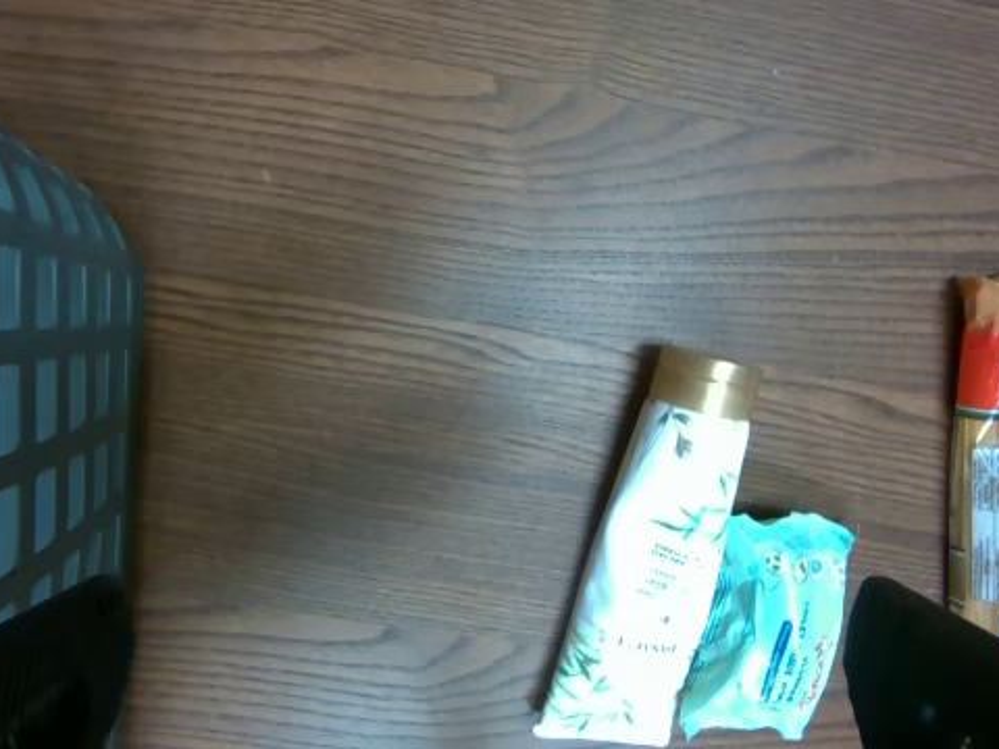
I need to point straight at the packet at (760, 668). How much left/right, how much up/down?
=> right by 138 mm, then down by 202 mm
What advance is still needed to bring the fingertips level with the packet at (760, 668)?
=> 163 mm
